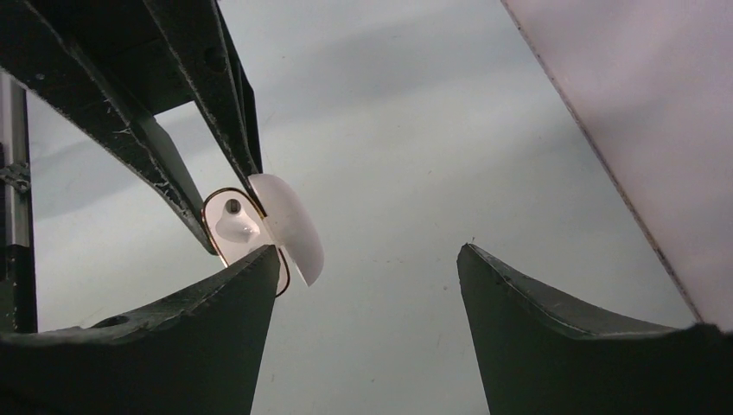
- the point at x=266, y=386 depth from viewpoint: 39.5 cm.
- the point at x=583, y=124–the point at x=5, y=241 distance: 74.9 cm.
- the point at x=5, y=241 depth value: 45.3 cm.
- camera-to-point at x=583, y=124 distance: 49.2 cm.
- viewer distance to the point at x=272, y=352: 40.6 cm.
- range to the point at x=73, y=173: 48.3 cm.
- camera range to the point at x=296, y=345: 40.8 cm.
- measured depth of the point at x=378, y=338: 40.8 cm.
